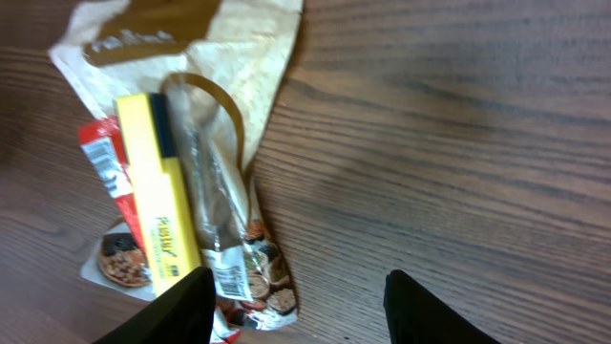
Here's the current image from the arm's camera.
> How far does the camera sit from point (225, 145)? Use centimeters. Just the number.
17.2
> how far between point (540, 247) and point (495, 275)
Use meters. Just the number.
0.023
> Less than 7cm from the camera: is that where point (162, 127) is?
No.
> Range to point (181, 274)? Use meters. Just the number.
0.161
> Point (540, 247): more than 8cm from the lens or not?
Yes.
